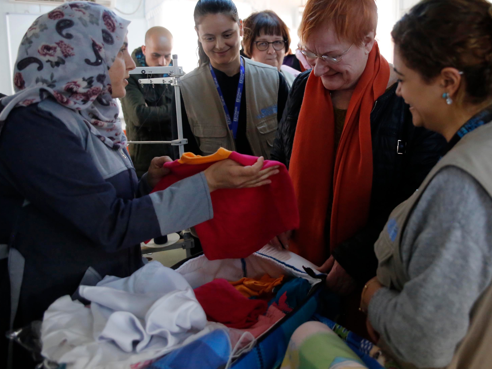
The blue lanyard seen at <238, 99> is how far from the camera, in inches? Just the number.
62.1

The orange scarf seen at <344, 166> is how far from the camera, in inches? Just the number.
41.7

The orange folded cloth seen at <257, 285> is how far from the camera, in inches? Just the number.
40.1

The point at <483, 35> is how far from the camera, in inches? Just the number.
27.0

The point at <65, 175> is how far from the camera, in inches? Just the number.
31.2

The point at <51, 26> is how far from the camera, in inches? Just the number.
33.7

